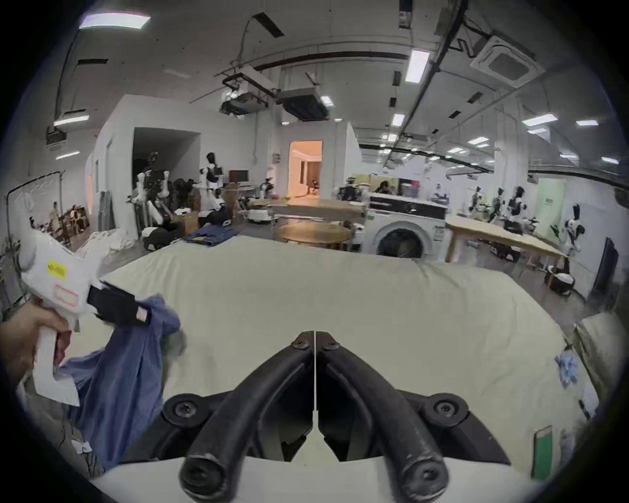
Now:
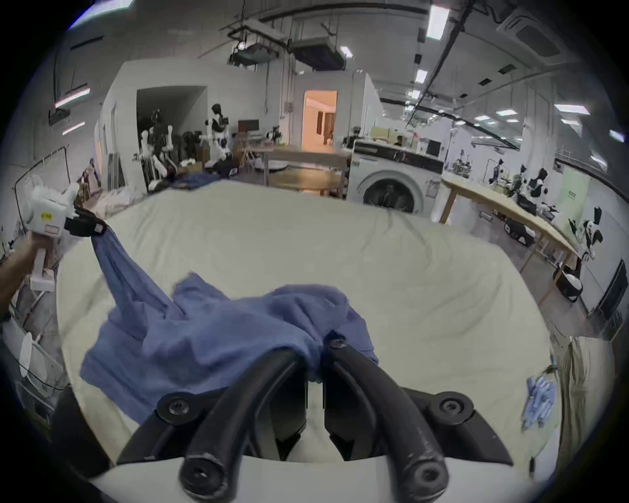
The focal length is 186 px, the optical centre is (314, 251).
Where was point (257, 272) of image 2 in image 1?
[354, 339]
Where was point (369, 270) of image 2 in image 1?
[435, 317]
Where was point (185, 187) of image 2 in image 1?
[203, 242]
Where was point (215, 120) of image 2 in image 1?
[210, 169]
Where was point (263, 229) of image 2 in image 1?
[326, 292]
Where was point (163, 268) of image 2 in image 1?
[234, 346]
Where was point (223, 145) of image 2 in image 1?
[217, 196]
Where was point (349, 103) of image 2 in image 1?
[334, 152]
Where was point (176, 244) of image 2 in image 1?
[232, 314]
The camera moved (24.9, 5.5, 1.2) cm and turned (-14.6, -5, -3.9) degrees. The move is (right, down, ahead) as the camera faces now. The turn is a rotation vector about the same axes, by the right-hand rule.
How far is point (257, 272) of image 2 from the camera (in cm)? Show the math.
Same point in image 1: (354, 339)
Lens distortion: too large to triangulate
Depth by eye ~ 41.6 cm
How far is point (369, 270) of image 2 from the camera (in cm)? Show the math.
Same point in image 1: (435, 317)
Lens distortion: too large to triangulate
Depth by eye ~ 44.3 cm
